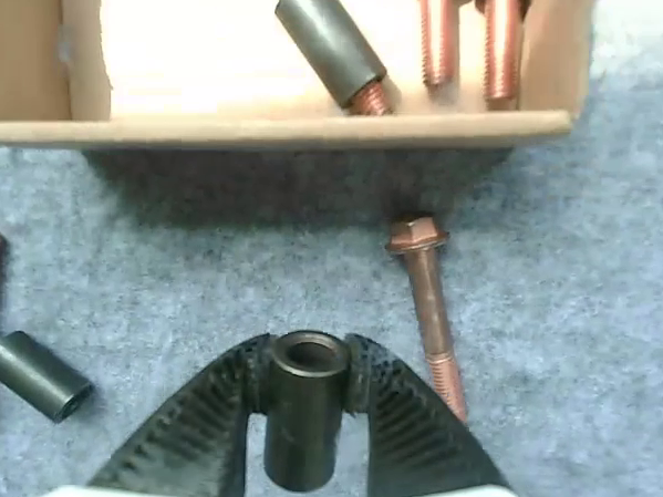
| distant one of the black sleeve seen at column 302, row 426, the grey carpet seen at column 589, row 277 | The grey carpet. |
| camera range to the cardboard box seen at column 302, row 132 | 11.7 centimetres. |
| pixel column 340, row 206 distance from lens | 17.1 centimetres. |
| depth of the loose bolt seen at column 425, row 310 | 16.2 centimetres. |
